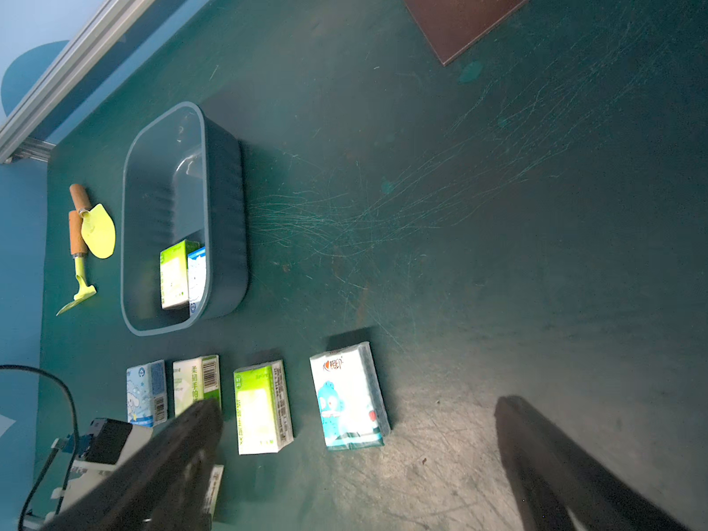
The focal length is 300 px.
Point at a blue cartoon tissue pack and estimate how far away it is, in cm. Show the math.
Position in the image: (355, 425)
Edges: (319, 407), (380, 392)
Span in pixels = √((380 - 319)² + (407 - 392)²) = 63 px
Physical span ≈ 5.6 cm
Depth = focal length × physical span / span in pixels = 300 × 5.6 / 63 = 26.7 cm
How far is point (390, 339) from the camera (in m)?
0.27
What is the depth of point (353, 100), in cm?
31.8
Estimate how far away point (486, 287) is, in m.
0.24
